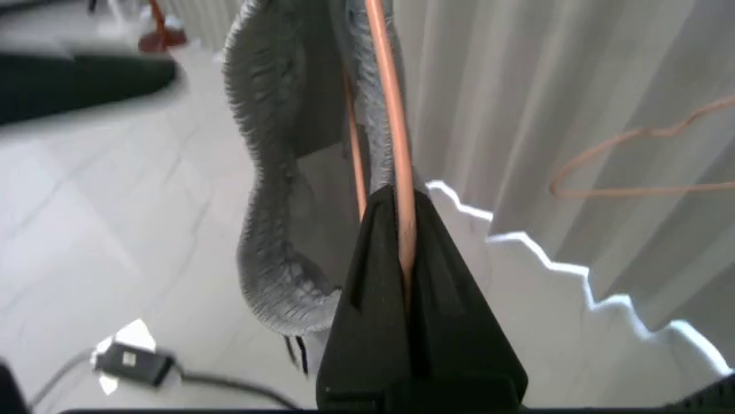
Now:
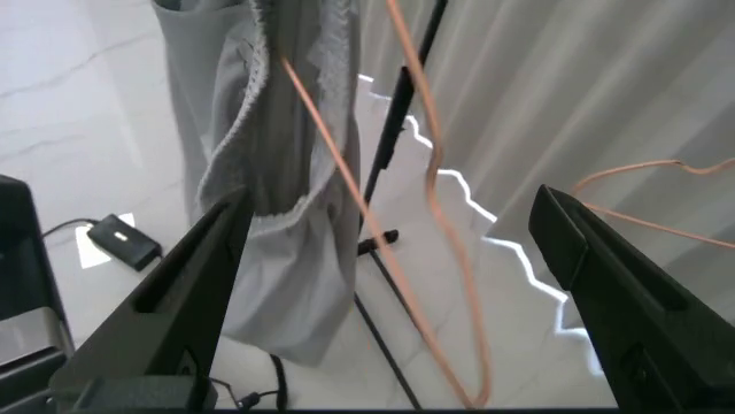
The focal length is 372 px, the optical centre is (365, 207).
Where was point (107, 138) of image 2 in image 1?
[91, 262]
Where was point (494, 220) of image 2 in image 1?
[490, 217]
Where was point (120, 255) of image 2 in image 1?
[135, 377]
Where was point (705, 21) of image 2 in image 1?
out of view
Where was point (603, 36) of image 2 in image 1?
[530, 17]
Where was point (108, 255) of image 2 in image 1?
[122, 380]
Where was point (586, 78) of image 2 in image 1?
[529, 60]
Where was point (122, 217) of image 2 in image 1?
[126, 337]
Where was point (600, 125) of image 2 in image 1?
[558, 99]
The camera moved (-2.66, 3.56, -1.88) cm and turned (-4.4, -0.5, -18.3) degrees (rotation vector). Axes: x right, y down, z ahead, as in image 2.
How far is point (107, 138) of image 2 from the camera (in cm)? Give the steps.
Same point in image 1: (91, 262)
Lens distortion: small
With the camera's turn undone = (91, 262) rotated by (4.4, 0.5, 18.3) degrees = (97, 146)
Shift in x = 97 - 107 = -10 px
Pixels from centre = 97 - 365 = -268 px
Depth = (focal length * move right - pixels from centre * move ahead) / shift = (372 * (-2.66) - (-268) * (-1.88)) / (-10) = (-989.52 - 503.84) / (-10) = -1493.36 / (-10) = 149.3 cm
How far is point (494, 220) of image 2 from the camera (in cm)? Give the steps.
Same point in image 1: (490, 217)
Lens distortion: small
With the camera's turn undone = (490, 217) rotated by (4.4, 0.5, 18.3) degrees = (488, 228)
Shift in y = 228 - 220 = 8 px, too small to triangulate
Estimated depth ≈ 153.9 cm
